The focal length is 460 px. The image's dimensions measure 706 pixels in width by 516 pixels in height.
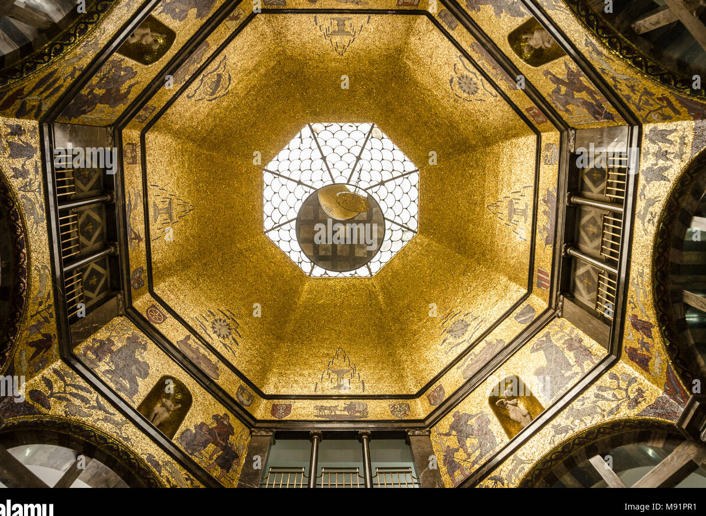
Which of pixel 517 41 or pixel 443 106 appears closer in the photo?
pixel 517 41

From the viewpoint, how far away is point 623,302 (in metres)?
8.30

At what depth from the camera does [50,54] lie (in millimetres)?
6807

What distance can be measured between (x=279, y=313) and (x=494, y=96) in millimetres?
8174

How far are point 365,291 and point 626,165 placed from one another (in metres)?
7.85

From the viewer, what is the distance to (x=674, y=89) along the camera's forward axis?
675 cm

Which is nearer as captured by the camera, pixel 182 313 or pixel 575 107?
pixel 575 107

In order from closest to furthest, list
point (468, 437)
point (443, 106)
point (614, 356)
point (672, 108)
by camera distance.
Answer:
point (672, 108)
point (614, 356)
point (468, 437)
point (443, 106)

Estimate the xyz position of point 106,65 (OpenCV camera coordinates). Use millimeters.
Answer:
(-4320, -3386, 8075)

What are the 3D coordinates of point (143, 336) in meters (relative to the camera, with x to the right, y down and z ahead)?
(-4.74, 1.78, 10.35)

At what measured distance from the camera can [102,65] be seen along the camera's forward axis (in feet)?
26.1

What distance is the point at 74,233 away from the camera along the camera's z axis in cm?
869

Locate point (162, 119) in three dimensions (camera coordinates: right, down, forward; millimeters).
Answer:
(-4400, -3211, 10635)

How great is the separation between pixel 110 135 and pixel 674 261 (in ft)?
35.2

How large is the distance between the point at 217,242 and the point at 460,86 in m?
7.61

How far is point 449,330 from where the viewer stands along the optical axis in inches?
491

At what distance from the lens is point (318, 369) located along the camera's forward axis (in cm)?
1278

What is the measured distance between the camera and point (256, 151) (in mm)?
13331

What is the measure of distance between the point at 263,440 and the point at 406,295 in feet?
18.7

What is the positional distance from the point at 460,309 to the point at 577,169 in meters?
4.79

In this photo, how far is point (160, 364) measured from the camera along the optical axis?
33.9ft

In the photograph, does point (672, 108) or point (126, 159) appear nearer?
point (672, 108)

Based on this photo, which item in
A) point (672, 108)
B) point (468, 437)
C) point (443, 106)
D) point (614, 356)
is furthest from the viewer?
point (443, 106)
